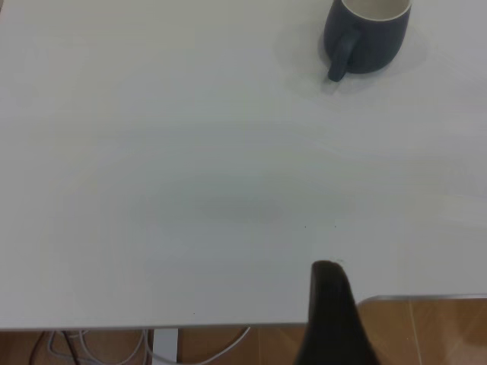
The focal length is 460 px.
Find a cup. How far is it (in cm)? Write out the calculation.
Location: (364, 30)
Edges: (324, 41), (402, 41)
Span in the image = 402 - 324 = 78 px
True span ~ 8.9 cm
Depth = focal length * true span / span in the image = 460 * 8.9 / 78 = 52.5 cm
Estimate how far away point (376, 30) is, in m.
0.507
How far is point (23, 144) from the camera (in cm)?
53.3
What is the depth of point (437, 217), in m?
0.504
